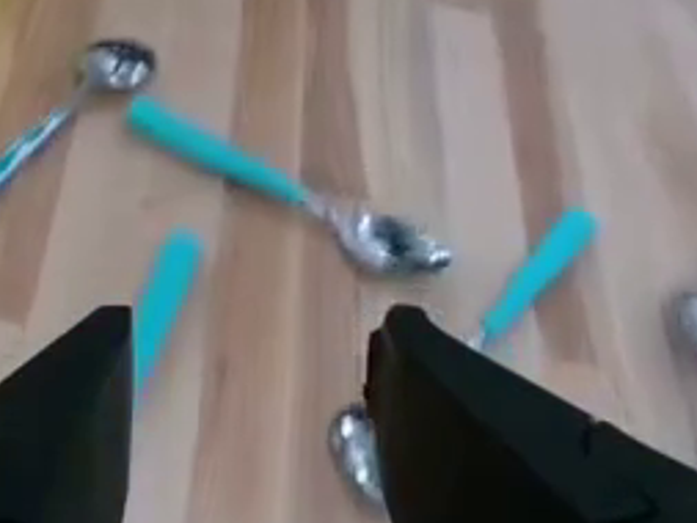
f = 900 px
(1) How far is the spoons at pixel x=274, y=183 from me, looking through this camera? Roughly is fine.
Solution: 50 cm
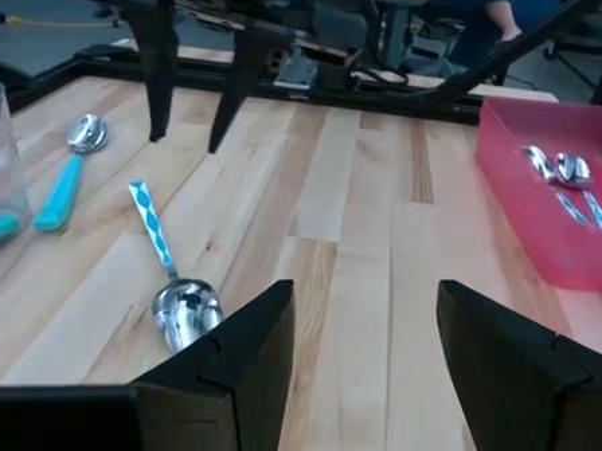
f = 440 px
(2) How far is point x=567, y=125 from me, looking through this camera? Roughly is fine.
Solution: 51 cm
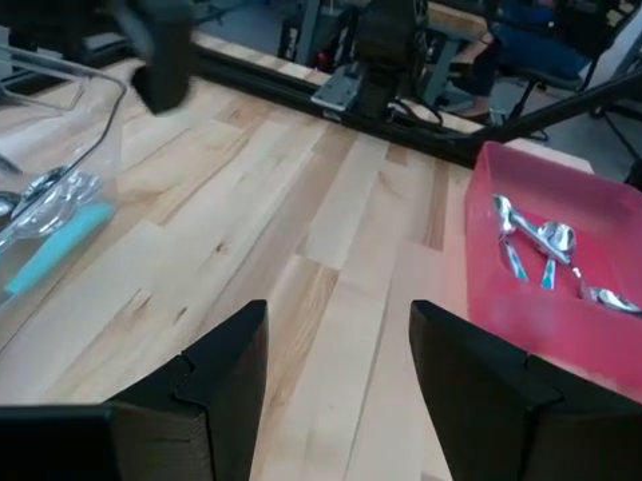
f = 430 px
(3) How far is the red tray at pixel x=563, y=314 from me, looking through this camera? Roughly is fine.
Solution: 32 cm
